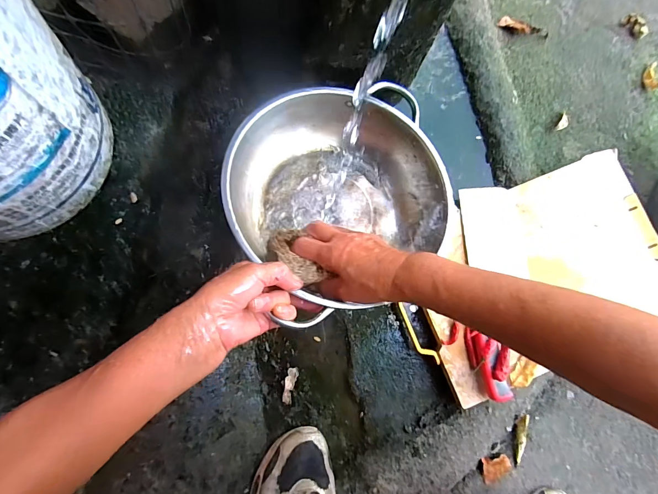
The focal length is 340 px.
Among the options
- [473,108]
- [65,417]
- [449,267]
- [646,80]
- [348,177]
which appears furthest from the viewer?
[646,80]

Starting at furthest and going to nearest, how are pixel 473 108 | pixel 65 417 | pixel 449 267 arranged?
1. pixel 473 108
2. pixel 449 267
3. pixel 65 417

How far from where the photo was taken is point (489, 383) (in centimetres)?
46.6

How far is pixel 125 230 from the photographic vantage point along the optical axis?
1.510ft

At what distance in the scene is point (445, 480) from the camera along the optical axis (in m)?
0.477

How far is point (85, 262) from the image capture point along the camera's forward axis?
44.9cm

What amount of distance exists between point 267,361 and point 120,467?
0.199 m

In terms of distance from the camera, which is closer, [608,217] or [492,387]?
[492,387]

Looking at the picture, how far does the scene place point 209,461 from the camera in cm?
41.0

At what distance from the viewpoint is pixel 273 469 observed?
1.416 ft

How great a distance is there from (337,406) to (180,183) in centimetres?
37.9

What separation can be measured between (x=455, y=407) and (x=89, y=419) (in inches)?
17.99

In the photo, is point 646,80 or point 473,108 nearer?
point 473,108

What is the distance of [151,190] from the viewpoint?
0.464 m

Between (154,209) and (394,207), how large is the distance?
325mm

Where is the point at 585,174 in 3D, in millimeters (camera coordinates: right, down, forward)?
(398, -113, 529)

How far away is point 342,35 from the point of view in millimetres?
366

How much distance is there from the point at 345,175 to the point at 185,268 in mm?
245

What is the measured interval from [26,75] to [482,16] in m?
0.635

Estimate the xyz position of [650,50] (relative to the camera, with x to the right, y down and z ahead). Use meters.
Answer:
(0.604, -0.369, 0.641)

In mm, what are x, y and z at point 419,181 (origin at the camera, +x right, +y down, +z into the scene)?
(124, -89, 465)

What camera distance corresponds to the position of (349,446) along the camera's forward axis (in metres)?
0.483

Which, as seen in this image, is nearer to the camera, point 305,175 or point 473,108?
point 305,175
